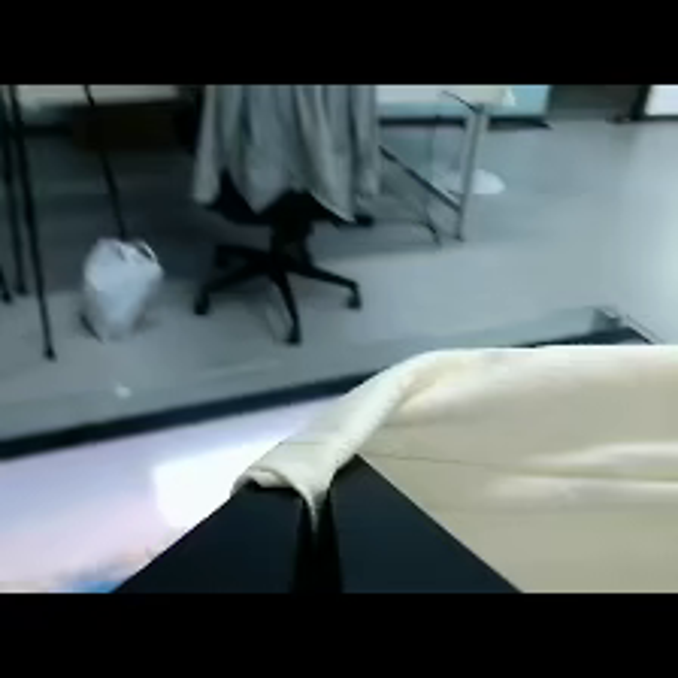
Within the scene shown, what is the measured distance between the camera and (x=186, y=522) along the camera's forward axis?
902mm

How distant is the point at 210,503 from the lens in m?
0.929
